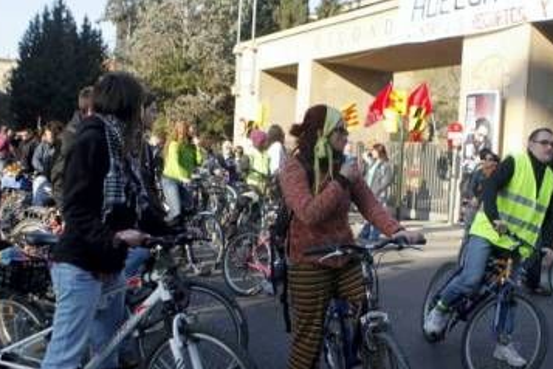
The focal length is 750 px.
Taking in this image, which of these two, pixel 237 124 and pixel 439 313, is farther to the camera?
pixel 237 124

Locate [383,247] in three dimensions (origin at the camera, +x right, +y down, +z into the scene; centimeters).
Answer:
(59, 34, 406)

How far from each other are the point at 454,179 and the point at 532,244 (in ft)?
45.3

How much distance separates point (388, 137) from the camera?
27.6 meters

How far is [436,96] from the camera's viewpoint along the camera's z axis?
45.7 m

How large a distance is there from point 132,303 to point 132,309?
0.04 meters

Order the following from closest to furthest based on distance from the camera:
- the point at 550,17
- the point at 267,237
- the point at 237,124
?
1. the point at 267,237
2. the point at 550,17
3. the point at 237,124

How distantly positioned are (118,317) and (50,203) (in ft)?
21.2

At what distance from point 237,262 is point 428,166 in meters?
13.4

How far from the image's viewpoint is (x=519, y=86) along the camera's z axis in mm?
17078

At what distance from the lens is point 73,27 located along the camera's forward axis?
5980 centimetres

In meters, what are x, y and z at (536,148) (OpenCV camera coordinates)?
(2.00, -0.28, 5.65)

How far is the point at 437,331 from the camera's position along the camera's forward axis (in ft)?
20.3

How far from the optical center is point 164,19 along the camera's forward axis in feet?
134

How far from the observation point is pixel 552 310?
838 cm

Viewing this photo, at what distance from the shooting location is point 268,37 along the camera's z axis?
92.8 ft

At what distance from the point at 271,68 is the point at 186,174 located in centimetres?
1953

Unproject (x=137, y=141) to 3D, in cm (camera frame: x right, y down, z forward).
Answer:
(-72, -22, 390)

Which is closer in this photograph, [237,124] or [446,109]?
[237,124]

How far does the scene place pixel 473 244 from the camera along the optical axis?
582 centimetres

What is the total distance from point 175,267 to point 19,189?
9.38 meters

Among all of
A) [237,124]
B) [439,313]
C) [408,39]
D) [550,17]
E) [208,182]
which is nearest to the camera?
[439,313]

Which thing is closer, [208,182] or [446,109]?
[208,182]
